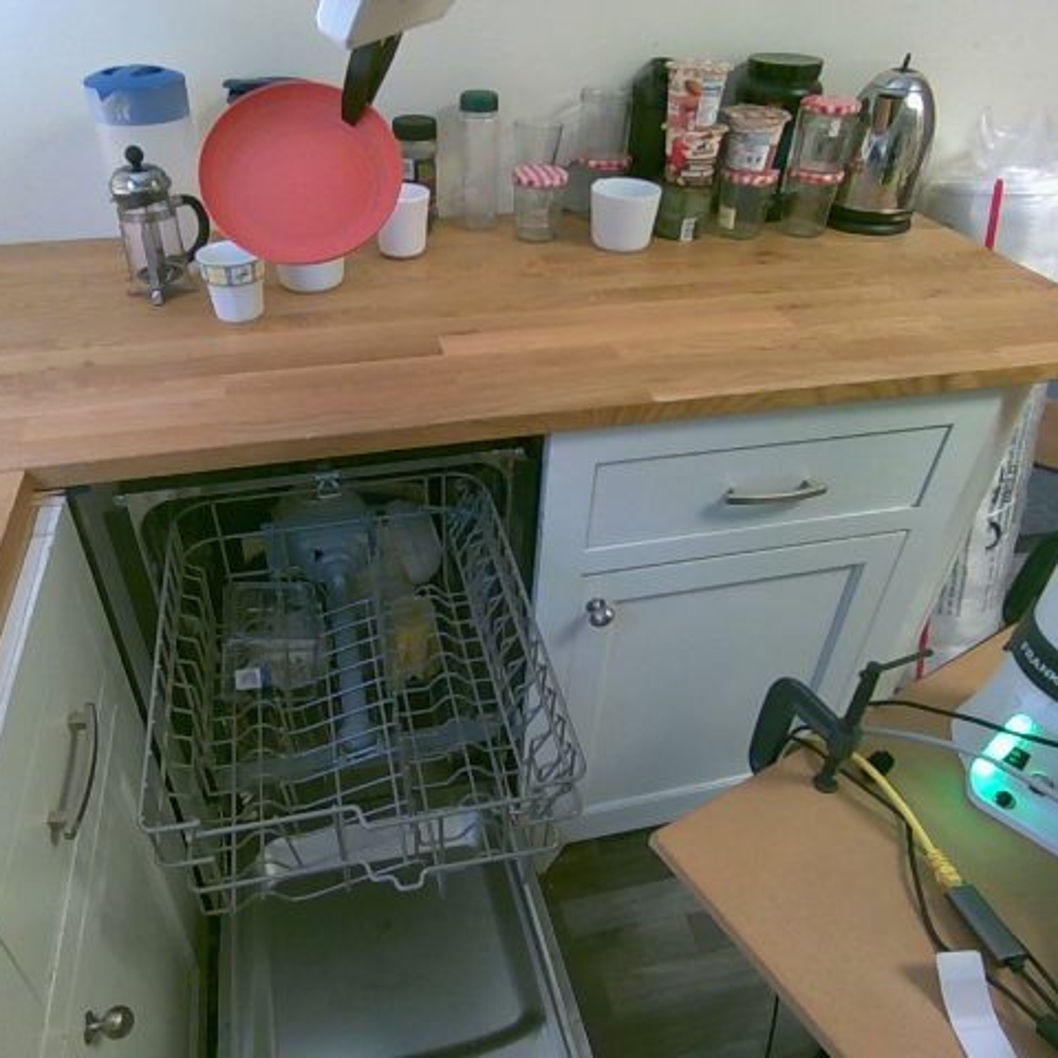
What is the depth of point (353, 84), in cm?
83.9
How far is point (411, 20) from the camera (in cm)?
80.4
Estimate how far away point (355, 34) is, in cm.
73.2
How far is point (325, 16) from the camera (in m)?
0.723
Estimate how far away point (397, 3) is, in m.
0.760
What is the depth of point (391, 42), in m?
0.816
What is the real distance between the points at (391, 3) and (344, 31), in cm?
6.1
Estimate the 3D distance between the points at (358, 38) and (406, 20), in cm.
8.3
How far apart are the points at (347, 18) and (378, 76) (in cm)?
12.4
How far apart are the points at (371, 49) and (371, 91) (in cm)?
4.8
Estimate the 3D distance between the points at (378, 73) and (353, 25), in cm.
11.7
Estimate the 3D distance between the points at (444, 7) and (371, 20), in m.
0.144
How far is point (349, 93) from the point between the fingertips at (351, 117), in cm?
2.8
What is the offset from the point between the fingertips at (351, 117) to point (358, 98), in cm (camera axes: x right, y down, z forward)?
1.0, -0.6, -2.8
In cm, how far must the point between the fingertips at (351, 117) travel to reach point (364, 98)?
3.4
